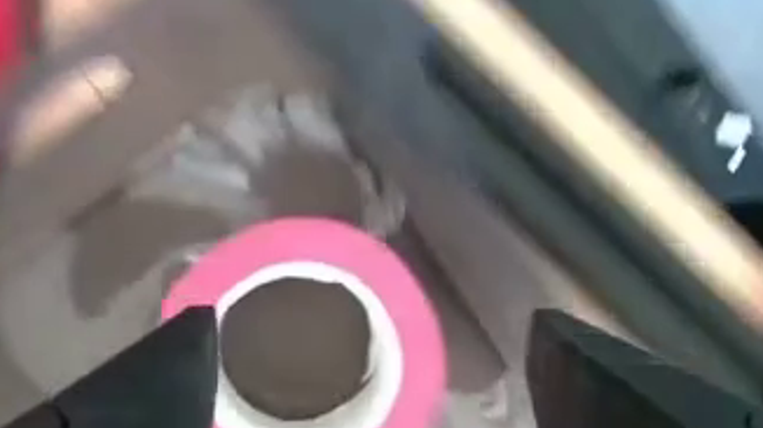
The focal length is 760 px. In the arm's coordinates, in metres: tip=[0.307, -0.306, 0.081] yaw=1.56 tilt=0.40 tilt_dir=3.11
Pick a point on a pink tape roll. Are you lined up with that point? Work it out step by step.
Pink tape roll: at (307, 356)
Where the gripper would land: (353, 305)
Gap right in the image ≈ -0.010 m
Gap up in the image ≈ -0.013 m
Image right, in the arm's axes = (cos(yaw), sin(yaw)) = (cos(1.56), sin(1.56)) = (0.011, 1.000)
Image up, in the arm's axes = (-sin(yaw), cos(yaw)) = (-1.000, 0.011)
Move = gap right · image right + gap up · image up = -0.010 · (0.011, 1.000) + (-0.013) · (-1.000, 0.011) = (0.013, -0.010) m
Goal = tip + move = (0.307, -0.306) + (0.013, -0.010) = (0.320, -0.316) m
Distance to move = √(0.013² + (-0.010)²) = 0.016 m
Lined up (within 0.02 m)? 0.016 < 0.02, so yes
